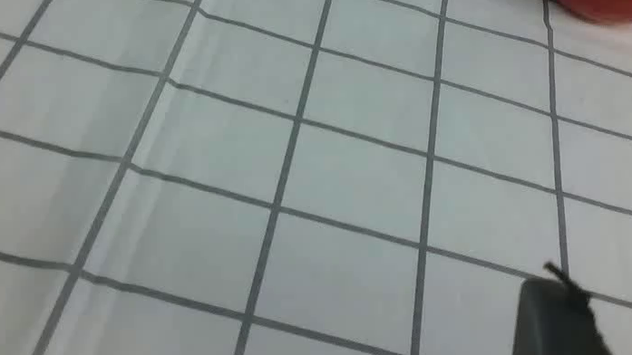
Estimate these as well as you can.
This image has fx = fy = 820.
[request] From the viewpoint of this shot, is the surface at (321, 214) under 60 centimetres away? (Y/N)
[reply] Y
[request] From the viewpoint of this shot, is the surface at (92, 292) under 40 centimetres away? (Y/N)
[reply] Y
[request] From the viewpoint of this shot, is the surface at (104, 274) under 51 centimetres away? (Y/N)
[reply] Y
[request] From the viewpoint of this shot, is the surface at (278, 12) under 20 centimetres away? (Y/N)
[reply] N
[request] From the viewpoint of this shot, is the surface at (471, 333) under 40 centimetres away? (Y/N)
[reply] Y
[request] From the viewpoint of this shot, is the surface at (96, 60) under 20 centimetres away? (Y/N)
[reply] N
